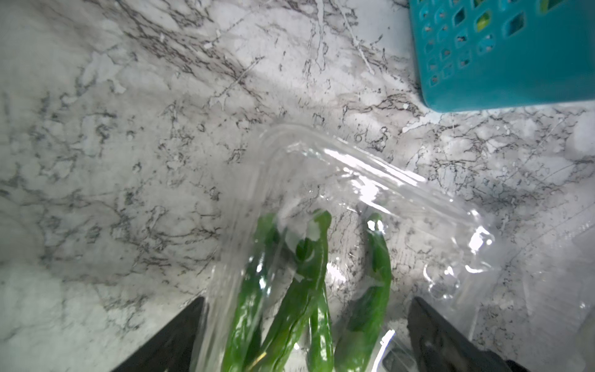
gripper to the teal basket at (503, 53): go left or go right?
Going by the photo, right.
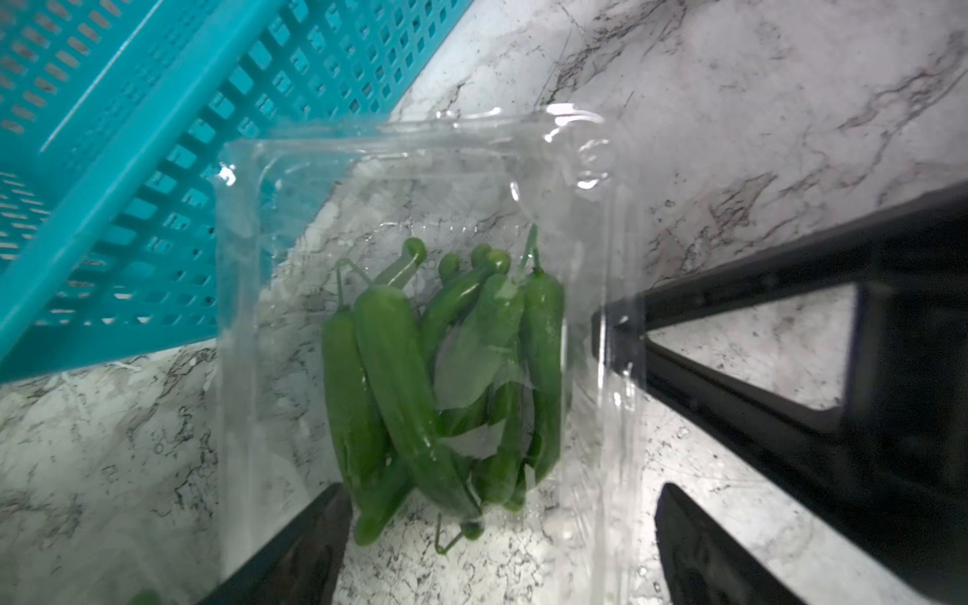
gripper to the container at (536, 555): go left or go right?
Going by the photo, right.
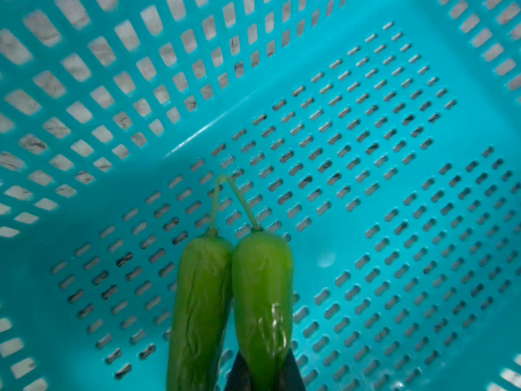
gripper to the teal basket at (401, 119): go left or go right?
Going by the photo, right.
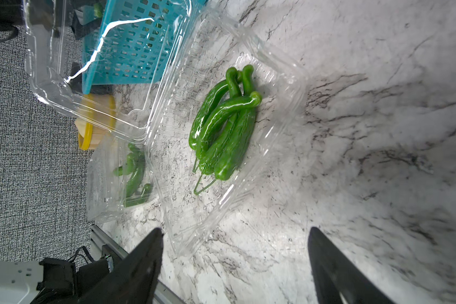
gripper to the teal basket at (132, 56): go left or go right?
Going by the photo, left.
